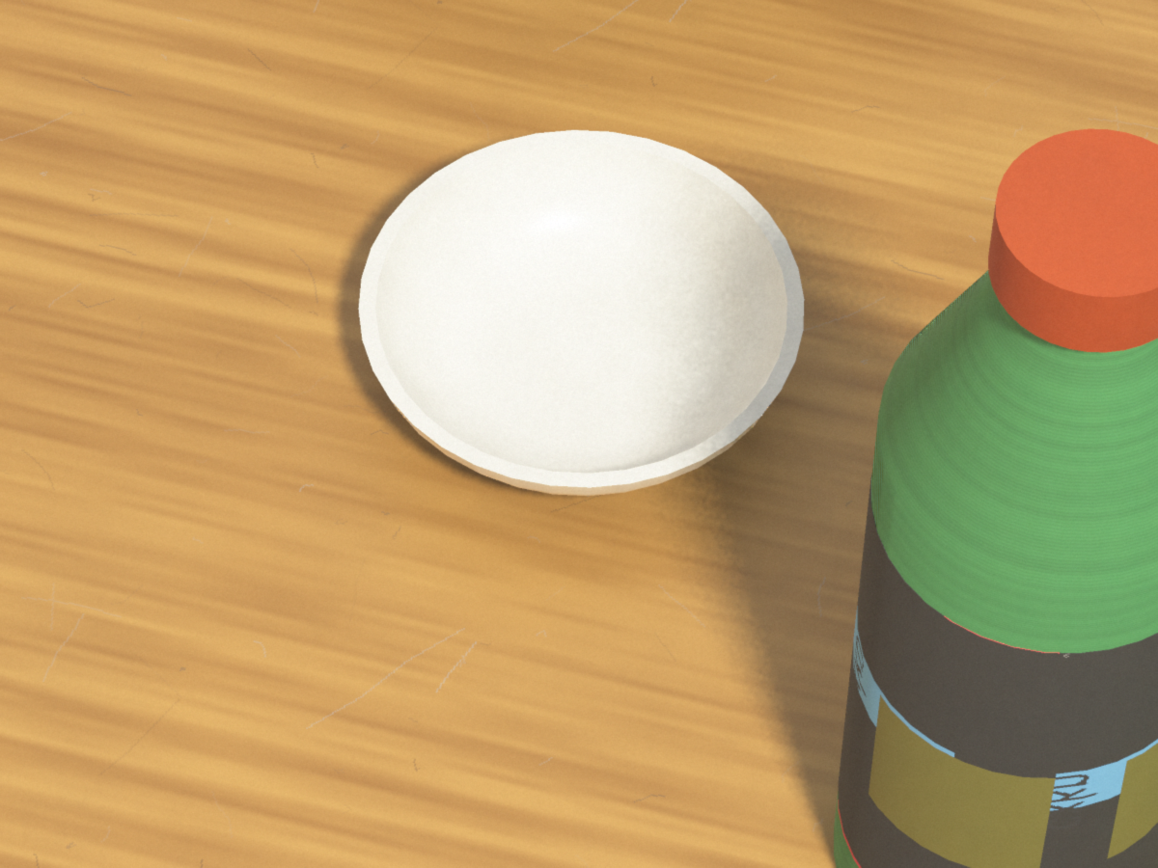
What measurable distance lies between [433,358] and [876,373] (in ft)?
0.265

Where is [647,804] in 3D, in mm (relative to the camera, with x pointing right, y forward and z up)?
(12, 831, -63)

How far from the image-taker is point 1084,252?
26.72 inches

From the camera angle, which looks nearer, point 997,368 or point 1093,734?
point 997,368

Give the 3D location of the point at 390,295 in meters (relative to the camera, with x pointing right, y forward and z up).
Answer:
(-0.034, 0.875, 0.025)

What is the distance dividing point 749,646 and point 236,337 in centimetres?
11.4

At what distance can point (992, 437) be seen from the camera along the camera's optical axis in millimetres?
702

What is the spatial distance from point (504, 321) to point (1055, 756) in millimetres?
176

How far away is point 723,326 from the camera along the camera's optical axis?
0.883 m

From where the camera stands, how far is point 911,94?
92.2cm

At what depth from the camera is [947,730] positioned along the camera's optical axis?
0.751 m

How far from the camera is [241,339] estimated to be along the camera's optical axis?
88.7cm

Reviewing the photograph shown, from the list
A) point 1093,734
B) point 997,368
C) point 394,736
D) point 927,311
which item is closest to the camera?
point 997,368

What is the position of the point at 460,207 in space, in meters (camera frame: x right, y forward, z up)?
(-0.022, 0.888, 0.041)

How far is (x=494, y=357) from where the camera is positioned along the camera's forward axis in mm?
880

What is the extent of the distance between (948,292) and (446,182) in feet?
0.312

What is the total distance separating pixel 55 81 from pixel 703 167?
12.8 cm

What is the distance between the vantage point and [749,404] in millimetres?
861

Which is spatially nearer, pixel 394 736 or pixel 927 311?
pixel 394 736

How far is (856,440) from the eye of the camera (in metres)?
0.876

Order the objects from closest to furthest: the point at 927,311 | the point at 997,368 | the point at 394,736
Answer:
1. the point at 997,368
2. the point at 394,736
3. the point at 927,311

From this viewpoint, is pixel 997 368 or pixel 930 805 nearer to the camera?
pixel 997 368
